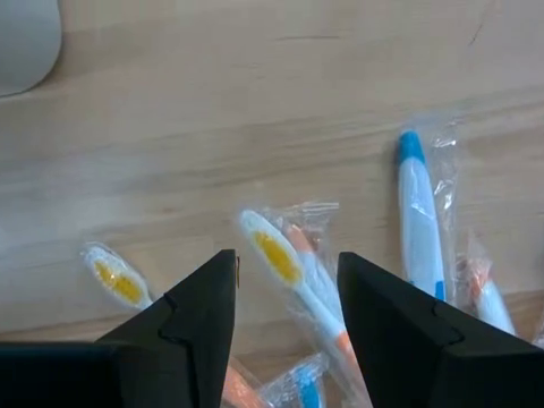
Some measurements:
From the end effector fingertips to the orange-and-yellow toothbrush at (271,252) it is 4 cm.
